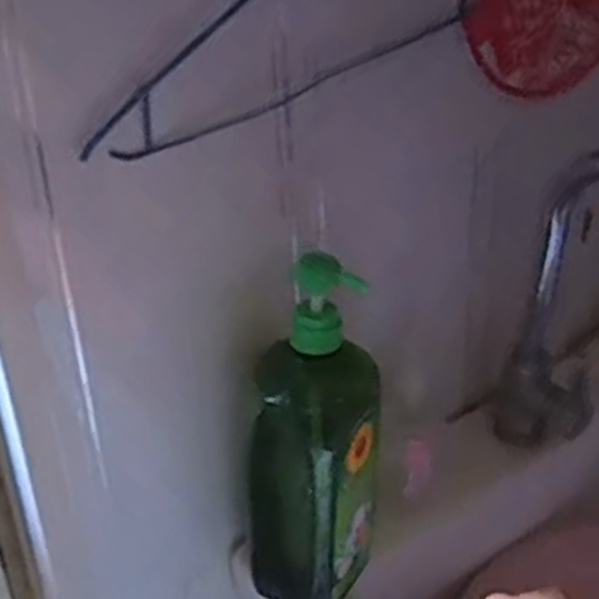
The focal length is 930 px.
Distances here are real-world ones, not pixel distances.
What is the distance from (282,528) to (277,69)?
0.325 metres

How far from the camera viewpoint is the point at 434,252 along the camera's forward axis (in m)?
0.849

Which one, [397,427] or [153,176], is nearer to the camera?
[397,427]

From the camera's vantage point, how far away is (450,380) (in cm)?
90.0

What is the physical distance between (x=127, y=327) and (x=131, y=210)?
116mm

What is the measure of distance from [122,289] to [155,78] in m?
0.373

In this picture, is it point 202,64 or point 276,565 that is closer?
point 202,64

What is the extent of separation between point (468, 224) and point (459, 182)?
0.147 ft

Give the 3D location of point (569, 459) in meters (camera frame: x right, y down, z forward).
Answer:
(0.254, 0.151, 0.869)

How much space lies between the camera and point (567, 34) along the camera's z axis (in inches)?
30.93

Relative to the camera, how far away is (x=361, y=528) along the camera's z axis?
27.92 inches

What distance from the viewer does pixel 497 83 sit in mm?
743

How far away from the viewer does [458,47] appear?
710 mm

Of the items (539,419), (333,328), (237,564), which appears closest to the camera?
(333,328)

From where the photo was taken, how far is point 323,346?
24.25 inches

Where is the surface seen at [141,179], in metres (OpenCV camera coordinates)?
(-0.145, -0.110, 0.857)

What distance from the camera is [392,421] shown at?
2.515 ft

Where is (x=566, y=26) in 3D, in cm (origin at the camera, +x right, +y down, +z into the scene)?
(22.9, -23.4, 78.0)

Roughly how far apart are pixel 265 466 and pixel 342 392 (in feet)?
0.252

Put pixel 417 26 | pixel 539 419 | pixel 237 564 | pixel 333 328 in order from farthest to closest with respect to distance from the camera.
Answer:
pixel 539 419
pixel 237 564
pixel 417 26
pixel 333 328

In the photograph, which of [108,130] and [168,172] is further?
[168,172]

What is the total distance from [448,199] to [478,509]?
0.982ft

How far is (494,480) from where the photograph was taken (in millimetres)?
875
